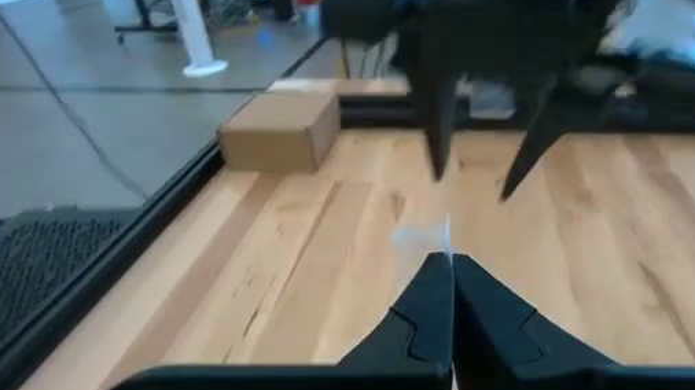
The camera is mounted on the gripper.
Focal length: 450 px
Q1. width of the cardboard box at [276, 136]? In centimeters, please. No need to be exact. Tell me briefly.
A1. It measures about 13 cm.

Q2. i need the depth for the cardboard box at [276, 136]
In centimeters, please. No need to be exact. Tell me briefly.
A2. That's 47 cm.

